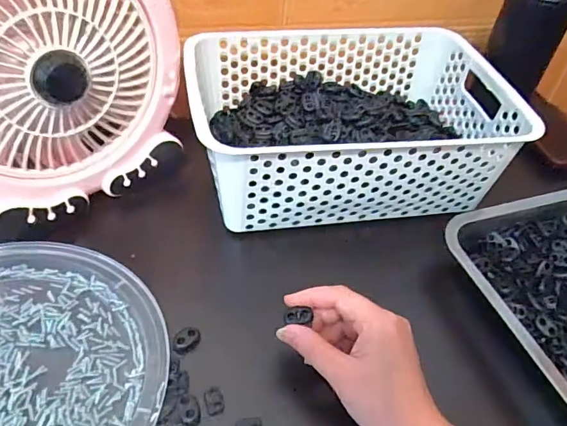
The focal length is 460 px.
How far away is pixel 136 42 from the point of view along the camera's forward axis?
0.428m

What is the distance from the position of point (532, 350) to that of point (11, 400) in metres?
0.373

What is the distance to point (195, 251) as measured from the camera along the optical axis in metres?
0.518

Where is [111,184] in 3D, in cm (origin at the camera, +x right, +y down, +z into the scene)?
(-16.9, -2.8, 45.8)

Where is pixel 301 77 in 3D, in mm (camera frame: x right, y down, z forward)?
(22, -163, 562)

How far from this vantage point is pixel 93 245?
1.584ft

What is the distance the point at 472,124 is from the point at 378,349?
0.340m

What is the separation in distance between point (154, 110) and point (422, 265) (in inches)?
12.41

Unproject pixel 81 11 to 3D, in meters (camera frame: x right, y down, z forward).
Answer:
(-0.164, -0.163, 0.376)

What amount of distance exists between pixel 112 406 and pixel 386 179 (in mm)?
288

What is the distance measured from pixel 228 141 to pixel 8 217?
214 mm

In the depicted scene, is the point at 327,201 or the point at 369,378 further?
the point at 327,201

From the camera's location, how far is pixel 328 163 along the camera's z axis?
39.5 centimetres

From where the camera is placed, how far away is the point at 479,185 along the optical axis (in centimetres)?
46.6

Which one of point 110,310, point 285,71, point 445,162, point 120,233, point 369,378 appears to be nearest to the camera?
point 369,378

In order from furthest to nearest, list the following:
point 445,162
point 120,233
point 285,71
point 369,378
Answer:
point 285,71, point 120,233, point 445,162, point 369,378

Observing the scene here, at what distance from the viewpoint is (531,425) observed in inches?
14.78

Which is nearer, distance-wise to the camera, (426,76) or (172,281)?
(172,281)

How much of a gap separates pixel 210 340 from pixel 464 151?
0.329 metres

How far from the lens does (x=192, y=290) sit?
1.704ft

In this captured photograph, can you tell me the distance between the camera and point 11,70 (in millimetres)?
356

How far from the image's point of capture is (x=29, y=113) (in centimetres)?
37.8

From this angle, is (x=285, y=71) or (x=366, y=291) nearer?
(x=366, y=291)
